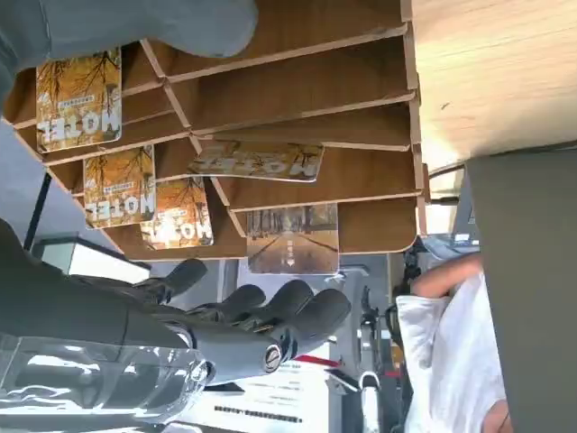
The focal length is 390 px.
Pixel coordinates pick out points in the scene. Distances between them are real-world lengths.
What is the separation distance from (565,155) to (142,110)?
36.1 centimetres

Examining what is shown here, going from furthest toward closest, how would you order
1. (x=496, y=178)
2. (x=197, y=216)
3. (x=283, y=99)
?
(x=496, y=178) → (x=197, y=216) → (x=283, y=99)

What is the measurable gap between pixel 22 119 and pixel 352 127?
167mm

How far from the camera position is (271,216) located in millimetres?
219

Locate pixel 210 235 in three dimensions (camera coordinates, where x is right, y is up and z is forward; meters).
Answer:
(-0.048, -0.012, 0.235)

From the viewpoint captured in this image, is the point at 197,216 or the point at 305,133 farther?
the point at 197,216

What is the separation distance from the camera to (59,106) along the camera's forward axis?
0.18 m

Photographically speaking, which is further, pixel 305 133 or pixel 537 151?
pixel 537 151

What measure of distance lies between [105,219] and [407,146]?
0.16 m

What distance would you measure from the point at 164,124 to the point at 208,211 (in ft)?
0.21

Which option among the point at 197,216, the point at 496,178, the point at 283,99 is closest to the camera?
the point at 283,99

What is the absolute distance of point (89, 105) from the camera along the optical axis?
0.17 m

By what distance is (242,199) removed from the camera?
20.9 centimetres

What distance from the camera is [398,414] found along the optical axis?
2058 mm

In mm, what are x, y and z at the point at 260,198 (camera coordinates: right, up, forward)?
(-16, 10, 207)

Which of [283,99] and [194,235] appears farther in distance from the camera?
[194,235]

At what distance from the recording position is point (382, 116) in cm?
17.5

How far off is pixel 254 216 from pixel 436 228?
0.40m

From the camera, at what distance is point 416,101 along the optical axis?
0.16 meters

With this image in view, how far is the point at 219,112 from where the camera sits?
0.18 metres

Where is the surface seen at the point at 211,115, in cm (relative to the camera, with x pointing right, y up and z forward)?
(-3.6, 4.6, 17.7)

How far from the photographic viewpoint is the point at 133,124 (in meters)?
0.19

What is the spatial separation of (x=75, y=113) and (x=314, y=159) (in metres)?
0.11
